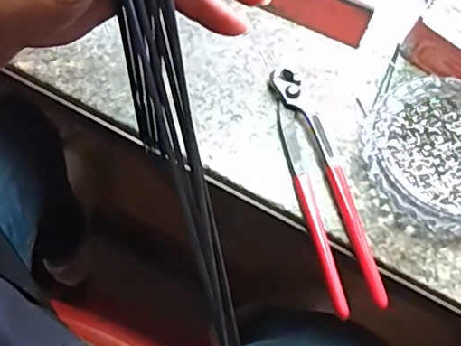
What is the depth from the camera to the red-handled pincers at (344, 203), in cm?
42.6
